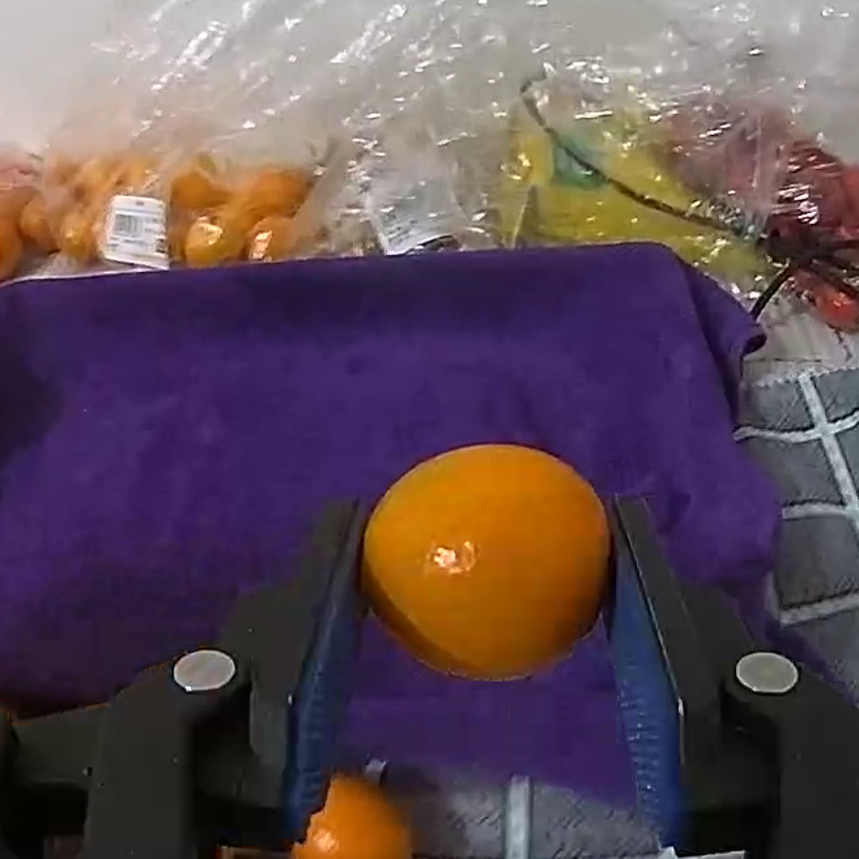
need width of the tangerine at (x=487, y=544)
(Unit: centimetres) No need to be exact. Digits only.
3
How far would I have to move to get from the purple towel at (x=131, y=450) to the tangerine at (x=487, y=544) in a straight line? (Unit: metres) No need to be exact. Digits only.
0.26
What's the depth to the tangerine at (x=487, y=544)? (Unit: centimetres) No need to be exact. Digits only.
10
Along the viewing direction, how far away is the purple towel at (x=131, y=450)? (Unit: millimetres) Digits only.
314
